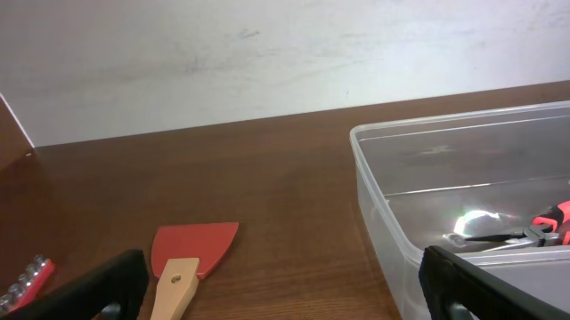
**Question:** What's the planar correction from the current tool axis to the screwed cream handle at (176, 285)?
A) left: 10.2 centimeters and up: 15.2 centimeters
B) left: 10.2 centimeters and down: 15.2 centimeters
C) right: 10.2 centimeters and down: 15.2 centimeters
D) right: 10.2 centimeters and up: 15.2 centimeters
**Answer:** B

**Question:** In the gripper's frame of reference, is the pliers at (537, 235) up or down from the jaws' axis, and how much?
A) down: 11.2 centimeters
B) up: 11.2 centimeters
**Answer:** A

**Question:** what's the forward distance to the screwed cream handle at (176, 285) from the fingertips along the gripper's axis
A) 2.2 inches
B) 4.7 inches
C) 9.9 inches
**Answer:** B

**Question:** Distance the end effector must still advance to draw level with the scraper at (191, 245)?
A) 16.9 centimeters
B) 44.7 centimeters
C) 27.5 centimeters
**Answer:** A

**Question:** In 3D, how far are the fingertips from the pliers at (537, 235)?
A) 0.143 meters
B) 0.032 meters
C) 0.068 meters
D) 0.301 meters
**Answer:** D

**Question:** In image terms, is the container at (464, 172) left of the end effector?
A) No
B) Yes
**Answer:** A

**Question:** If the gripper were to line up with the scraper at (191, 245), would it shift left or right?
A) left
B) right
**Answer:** A

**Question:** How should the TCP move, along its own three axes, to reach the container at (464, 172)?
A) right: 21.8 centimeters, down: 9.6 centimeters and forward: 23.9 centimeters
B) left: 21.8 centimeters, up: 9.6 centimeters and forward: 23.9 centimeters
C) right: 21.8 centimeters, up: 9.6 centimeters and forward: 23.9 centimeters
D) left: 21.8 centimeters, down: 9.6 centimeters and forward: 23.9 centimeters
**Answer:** A

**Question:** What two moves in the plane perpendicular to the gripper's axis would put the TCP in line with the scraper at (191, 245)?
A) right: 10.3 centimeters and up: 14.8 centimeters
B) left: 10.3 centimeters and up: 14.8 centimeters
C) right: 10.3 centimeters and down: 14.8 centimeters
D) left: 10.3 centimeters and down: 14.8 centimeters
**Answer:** D

